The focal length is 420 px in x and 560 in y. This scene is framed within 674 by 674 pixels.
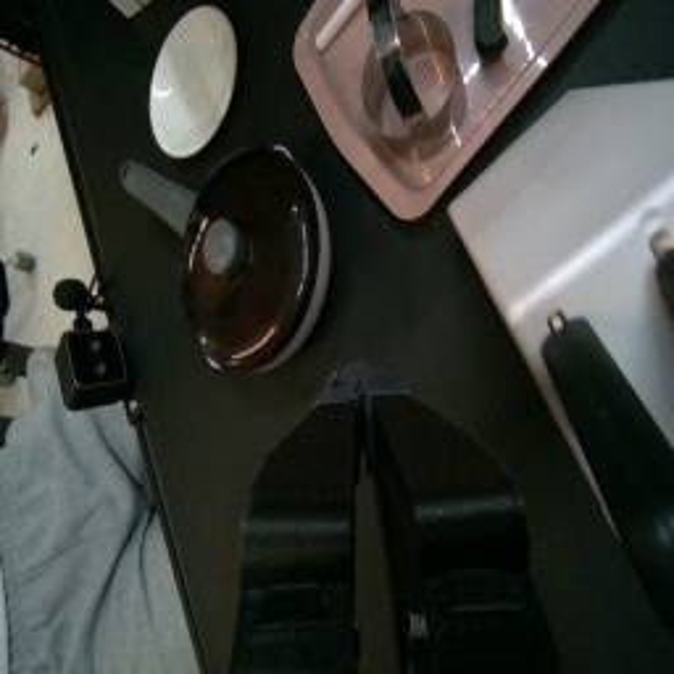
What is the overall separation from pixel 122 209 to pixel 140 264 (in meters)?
0.054

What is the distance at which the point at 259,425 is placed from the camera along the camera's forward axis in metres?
0.299

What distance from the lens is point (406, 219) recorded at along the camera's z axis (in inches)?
10.01

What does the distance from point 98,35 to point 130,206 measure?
0.577 ft

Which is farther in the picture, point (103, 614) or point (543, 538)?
point (103, 614)

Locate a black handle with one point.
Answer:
(604,396)

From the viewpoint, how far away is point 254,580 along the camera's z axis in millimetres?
70

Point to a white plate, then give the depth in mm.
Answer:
(196, 75), 356 mm

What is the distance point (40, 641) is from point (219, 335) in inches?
22.83

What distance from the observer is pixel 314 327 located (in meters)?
0.284

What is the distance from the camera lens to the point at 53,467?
0.632 m

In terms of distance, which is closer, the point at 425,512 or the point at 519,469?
the point at 425,512

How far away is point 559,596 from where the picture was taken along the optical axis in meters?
0.209

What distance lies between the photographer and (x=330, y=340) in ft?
0.913

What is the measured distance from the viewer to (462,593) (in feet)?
0.229

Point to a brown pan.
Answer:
(259, 256)

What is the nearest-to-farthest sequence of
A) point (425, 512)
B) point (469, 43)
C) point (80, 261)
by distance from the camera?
point (425, 512)
point (469, 43)
point (80, 261)

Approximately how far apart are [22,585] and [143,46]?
0.593m

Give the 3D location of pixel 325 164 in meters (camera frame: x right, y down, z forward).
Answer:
(-0.010, -0.091, 0.292)

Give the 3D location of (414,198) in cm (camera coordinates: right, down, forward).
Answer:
(4.6, -6.3, 25.3)
